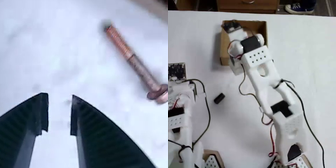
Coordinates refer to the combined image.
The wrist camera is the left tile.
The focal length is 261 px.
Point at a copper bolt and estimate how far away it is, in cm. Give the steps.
Location: (135, 61)
Edges: (106, 35), (167, 101)
Size in pixels = √((167 − 106)² + (101 − 35)²) = 90 px
True size ≈ 7.1 cm
Depth = focal length × true size / size in pixels = 261 × 7.1 / 90 = 20.6 cm
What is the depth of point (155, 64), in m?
0.21
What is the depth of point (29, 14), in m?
0.20
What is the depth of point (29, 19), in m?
0.20
